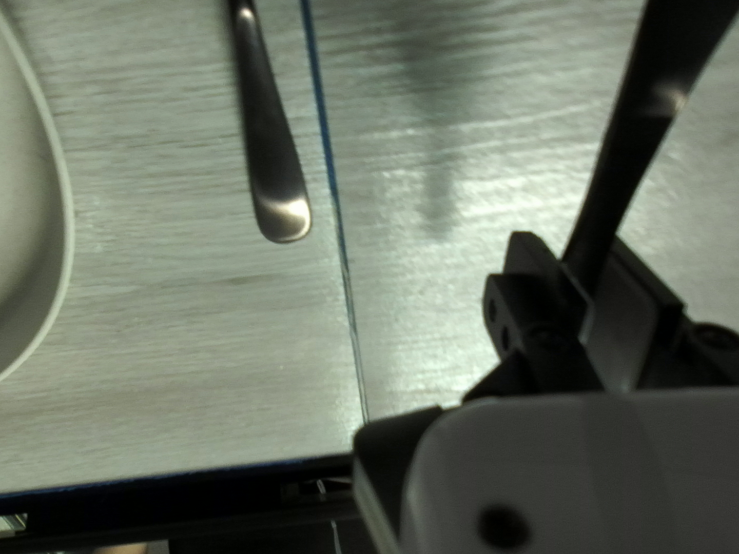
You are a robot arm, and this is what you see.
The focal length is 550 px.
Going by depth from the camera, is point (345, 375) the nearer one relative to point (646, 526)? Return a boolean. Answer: False
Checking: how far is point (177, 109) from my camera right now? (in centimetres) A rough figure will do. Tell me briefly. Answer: The distance between the lens and point (177, 109) is 18 cm.
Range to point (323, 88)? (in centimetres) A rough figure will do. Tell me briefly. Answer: The range from the camera to point (323, 88) is 18 cm.
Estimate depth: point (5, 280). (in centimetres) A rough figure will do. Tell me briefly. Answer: The z-distance from the camera to point (5, 280) is 21 cm.
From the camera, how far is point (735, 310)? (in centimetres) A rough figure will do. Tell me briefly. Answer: The scene depth at point (735, 310) is 26 cm.
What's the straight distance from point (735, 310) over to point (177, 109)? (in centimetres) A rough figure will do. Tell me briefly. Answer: As the crow flies, point (735, 310) to point (177, 109) is 25 cm.
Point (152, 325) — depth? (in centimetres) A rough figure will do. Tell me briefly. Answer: The range from the camera to point (152, 325) is 23 cm.
